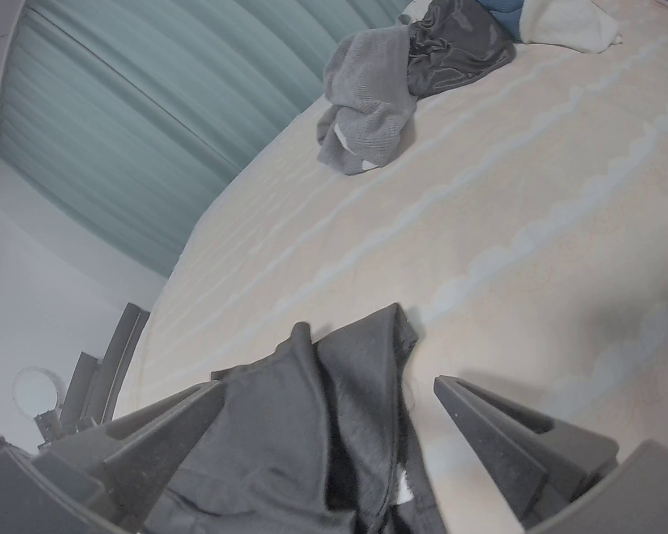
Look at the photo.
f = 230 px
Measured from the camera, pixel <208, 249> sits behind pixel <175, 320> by 0.126 meters.
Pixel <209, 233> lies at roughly 0.756 meters from the camera.
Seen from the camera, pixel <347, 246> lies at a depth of 0.213 meters.
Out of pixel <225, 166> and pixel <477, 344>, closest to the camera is pixel <477, 344>.
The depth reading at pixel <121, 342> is 1.564 meters.
